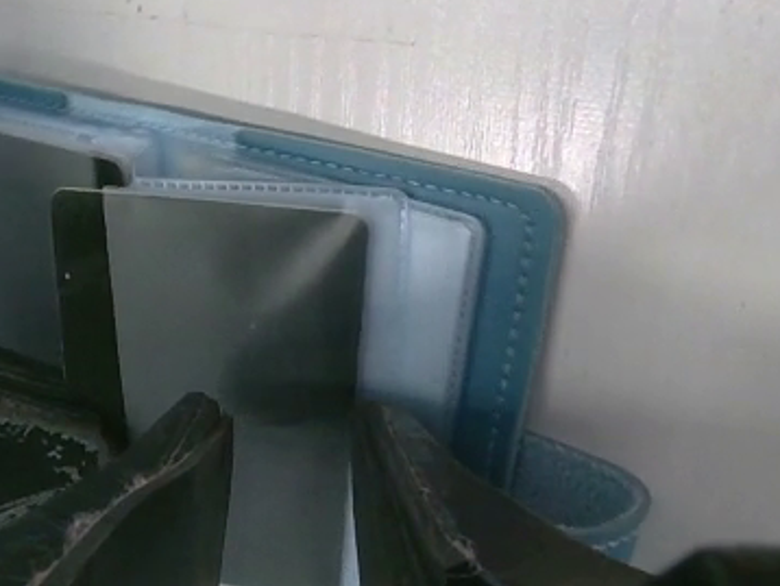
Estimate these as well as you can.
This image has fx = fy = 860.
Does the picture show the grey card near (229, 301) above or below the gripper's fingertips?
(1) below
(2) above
(2) above
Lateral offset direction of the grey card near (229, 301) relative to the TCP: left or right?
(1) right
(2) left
(2) left
